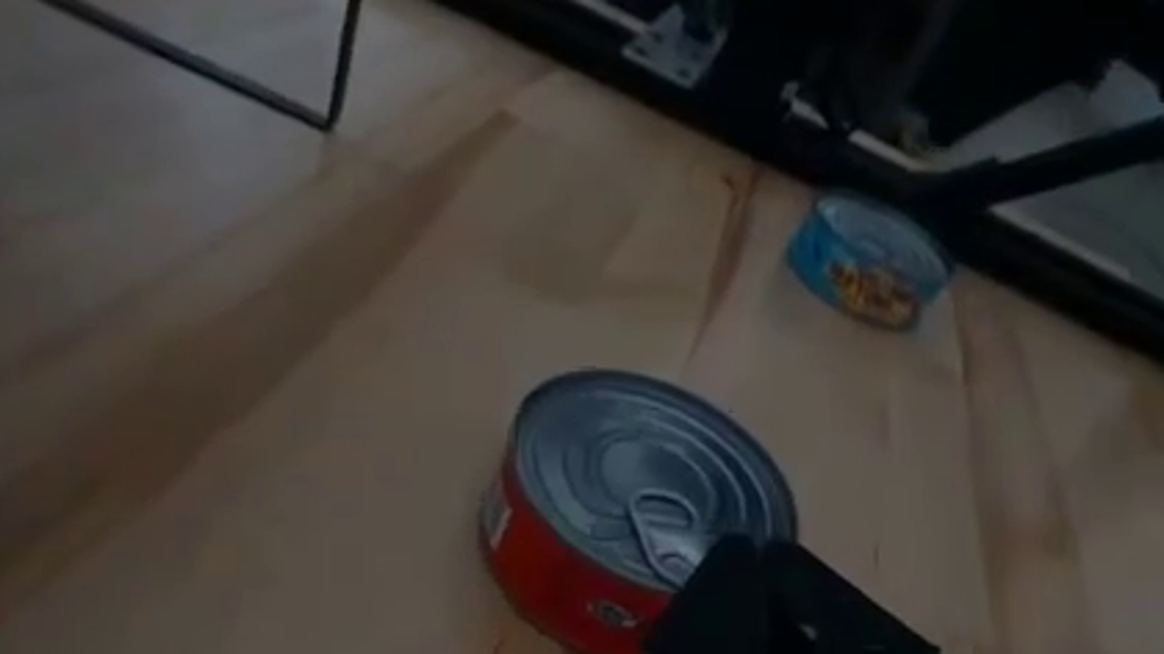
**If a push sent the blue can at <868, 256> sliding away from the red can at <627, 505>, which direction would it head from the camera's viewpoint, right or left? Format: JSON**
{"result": "right"}

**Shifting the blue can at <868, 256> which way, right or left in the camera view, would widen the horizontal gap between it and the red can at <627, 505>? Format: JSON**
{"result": "right"}

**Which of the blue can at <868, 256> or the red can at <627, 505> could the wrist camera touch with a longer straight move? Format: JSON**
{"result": "the blue can"}

